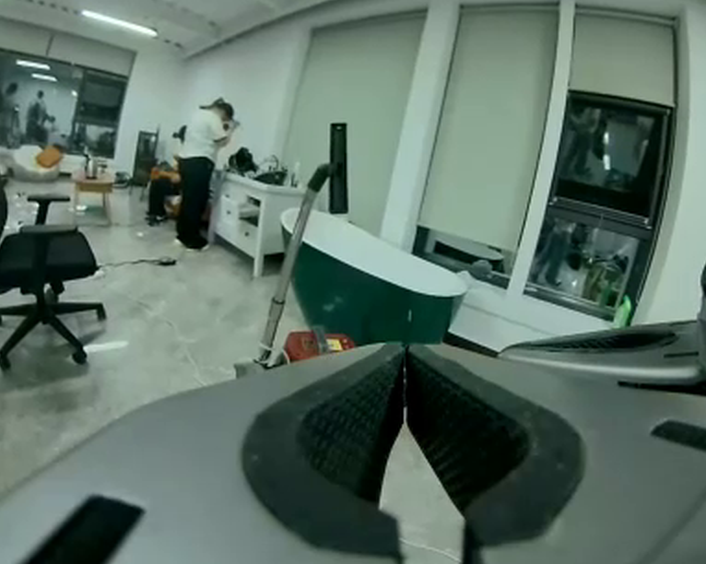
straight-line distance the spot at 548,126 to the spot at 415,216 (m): 1.12
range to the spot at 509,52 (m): 1.29
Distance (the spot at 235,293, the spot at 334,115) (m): 1.79
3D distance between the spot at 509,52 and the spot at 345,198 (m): 1.85
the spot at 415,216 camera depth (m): 2.00
